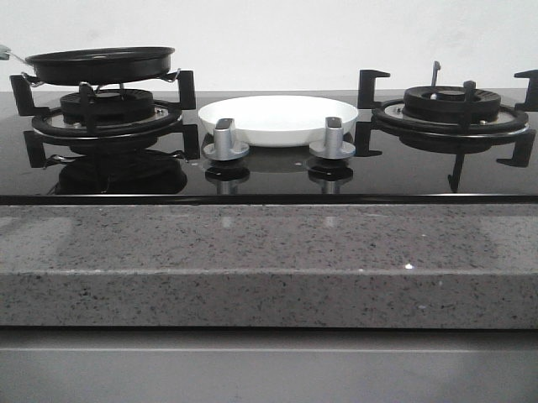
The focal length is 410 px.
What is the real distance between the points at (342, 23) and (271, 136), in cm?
44.7
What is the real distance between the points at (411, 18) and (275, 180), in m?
0.391
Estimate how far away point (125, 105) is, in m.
0.484
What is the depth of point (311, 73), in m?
0.772
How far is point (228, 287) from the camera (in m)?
0.237
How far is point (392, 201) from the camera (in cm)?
31.2
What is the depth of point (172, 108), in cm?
53.5
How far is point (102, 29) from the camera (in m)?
0.756
